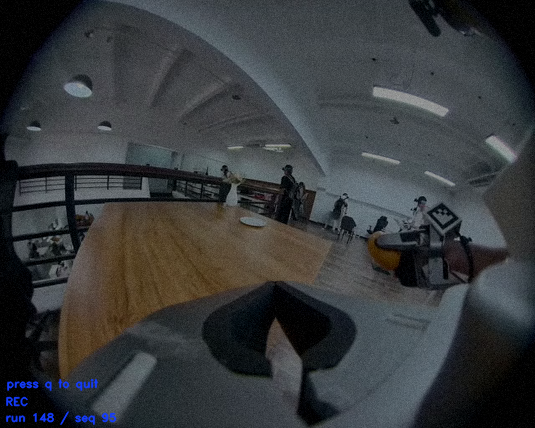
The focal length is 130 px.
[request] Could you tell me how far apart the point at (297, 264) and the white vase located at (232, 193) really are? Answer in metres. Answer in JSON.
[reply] {"result_m": 0.86}
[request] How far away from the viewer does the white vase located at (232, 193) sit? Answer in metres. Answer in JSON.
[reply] {"result_m": 1.07}
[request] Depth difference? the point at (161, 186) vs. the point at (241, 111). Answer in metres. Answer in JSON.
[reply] {"result_m": 1.09}
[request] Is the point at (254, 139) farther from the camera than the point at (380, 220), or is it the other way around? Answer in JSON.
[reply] {"result": "point at (254, 139)"}
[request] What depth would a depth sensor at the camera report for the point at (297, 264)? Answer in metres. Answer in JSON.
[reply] {"result_m": 0.42}
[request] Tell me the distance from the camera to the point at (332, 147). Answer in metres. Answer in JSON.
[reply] {"result_m": 4.34}
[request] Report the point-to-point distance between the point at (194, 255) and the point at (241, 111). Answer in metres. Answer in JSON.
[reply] {"result_m": 5.06}
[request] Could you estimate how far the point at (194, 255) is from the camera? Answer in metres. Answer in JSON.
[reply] {"result_m": 0.32}
